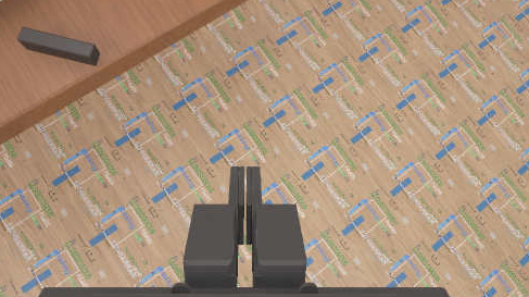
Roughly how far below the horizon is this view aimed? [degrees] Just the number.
76
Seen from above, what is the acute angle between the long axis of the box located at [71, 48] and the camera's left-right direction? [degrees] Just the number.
12
